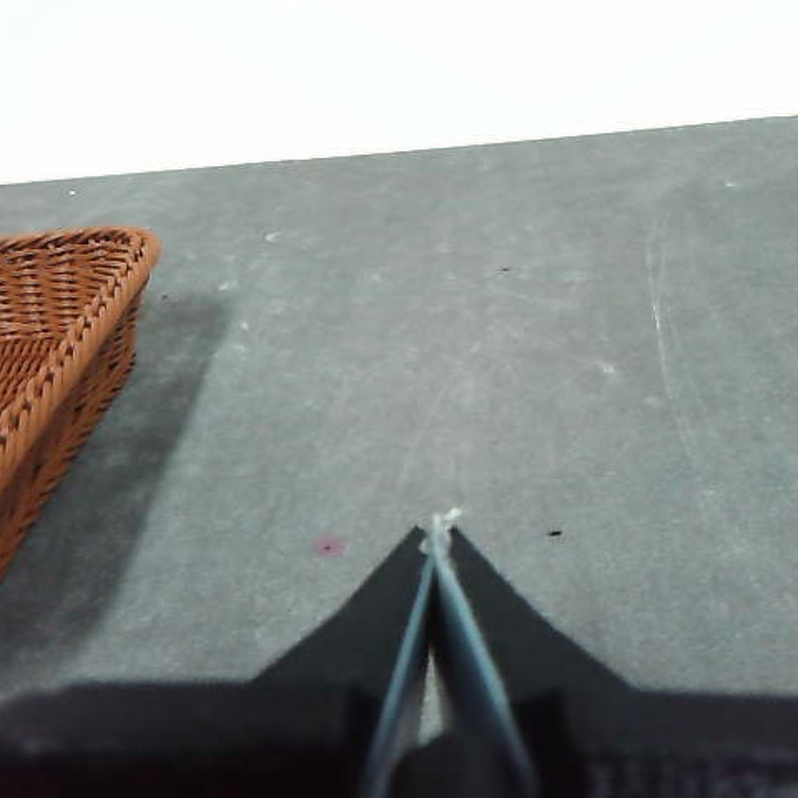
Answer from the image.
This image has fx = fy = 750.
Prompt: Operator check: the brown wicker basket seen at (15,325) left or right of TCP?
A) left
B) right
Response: A

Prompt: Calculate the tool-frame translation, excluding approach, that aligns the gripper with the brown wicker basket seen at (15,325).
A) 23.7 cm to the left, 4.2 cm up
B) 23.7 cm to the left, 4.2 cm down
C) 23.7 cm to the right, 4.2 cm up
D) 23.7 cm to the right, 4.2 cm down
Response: B

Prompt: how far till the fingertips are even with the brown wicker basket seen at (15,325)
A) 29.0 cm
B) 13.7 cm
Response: A

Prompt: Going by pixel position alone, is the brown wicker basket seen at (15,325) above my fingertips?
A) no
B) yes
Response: B

